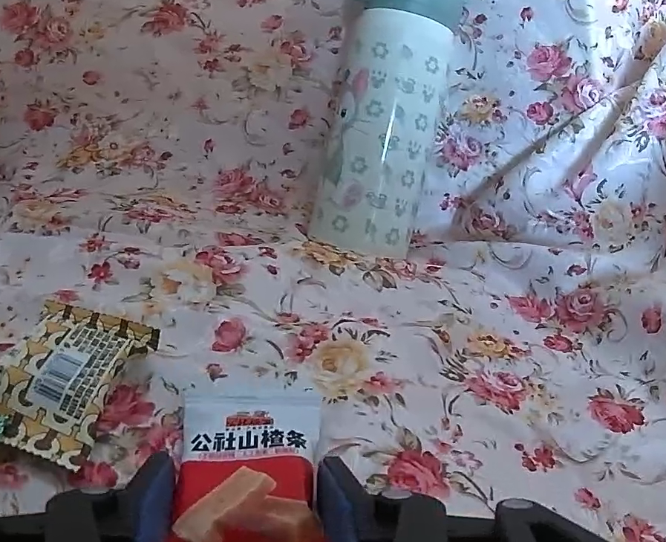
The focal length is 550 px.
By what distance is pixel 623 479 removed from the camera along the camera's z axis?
0.180 meters

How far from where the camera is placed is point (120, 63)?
0.349 m

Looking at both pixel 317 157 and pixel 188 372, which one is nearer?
pixel 188 372

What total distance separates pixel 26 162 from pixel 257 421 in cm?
33.7

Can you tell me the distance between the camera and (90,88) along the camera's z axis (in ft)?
1.178

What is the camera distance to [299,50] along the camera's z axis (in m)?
0.361

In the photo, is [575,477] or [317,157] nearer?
[575,477]

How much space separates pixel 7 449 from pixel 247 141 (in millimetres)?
285

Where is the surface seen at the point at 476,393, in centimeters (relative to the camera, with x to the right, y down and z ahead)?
(6.0, 4.8, 21.8)

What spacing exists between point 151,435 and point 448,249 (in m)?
0.216

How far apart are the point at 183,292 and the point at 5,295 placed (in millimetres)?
81

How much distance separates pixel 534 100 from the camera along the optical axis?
0.320 metres

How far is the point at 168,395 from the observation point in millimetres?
186

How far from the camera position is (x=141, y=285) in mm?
238

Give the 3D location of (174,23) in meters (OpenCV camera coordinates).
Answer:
(-0.099, -0.168, 0.334)

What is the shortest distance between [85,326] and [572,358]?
217 mm

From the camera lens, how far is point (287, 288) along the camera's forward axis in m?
0.257

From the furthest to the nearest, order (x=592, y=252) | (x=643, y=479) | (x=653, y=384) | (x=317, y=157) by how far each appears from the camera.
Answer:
1. (x=317, y=157)
2. (x=592, y=252)
3. (x=653, y=384)
4. (x=643, y=479)

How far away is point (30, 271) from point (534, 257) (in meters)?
0.269

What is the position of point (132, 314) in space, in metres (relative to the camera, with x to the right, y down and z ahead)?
(-0.083, 0.017, 0.219)

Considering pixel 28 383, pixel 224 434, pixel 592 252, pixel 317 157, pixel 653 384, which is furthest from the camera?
pixel 317 157

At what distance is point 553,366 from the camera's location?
0.798ft

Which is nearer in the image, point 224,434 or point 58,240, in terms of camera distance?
point 224,434
